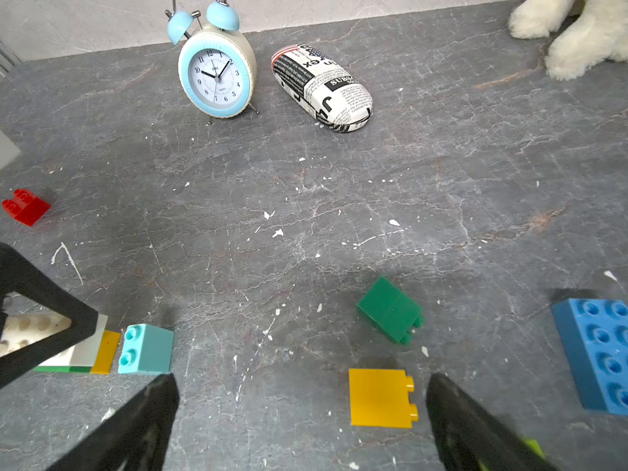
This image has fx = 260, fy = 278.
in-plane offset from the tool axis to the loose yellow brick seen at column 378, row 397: 5 centimetres right / 8 centimetres down
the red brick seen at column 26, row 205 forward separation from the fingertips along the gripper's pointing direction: 23 centimetres
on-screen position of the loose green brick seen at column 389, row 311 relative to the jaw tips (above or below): above
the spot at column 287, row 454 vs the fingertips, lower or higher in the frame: lower
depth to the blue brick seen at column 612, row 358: 16 centimetres
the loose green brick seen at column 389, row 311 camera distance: 20 centimetres
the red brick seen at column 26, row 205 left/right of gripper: left
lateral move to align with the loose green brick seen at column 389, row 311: 6 centimetres right
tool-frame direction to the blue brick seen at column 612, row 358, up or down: down
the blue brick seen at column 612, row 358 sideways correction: 19 centimetres right
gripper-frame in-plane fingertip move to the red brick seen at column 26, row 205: 33 centimetres left / 2 centimetres down
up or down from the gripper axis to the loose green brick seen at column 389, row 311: down
